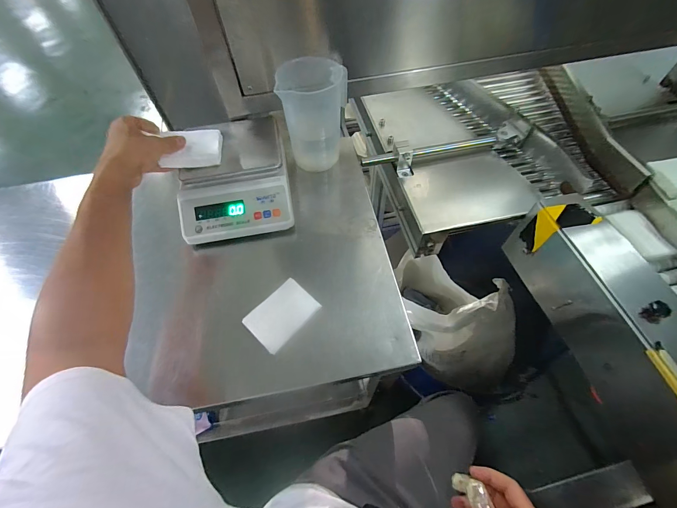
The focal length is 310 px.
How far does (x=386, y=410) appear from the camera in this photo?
1112 mm

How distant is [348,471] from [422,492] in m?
0.13

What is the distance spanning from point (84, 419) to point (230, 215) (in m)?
0.36

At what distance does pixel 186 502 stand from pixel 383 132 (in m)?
0.72

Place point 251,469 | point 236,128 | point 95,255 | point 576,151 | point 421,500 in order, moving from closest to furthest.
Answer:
point 95,255
point 421,500
point 236,128
point 576,151
point 251,469

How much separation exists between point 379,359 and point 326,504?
0.26 meters

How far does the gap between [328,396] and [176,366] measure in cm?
61.3

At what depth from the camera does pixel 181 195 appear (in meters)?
0.53

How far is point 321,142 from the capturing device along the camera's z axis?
1.995 ft

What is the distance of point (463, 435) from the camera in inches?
25.58

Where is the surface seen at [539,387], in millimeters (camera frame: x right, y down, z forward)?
(711, 472, 1102)

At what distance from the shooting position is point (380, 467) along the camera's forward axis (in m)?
0.55

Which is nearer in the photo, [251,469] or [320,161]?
[320,161]

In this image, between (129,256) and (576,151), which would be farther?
(576,151)

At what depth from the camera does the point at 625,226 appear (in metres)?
0.58

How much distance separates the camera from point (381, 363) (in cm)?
44.4

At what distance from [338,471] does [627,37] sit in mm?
1199

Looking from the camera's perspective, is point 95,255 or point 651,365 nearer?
point 95,255

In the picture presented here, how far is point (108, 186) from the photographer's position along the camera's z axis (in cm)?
38.8

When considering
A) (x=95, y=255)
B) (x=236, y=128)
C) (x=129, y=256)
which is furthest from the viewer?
(x=236, y=128)

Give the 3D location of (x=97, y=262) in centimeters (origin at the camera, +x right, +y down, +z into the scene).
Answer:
(-27.1, 1.0, 35.1)

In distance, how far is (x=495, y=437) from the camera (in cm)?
113.5

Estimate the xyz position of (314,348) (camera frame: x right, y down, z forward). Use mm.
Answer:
(-37, 143, 474)
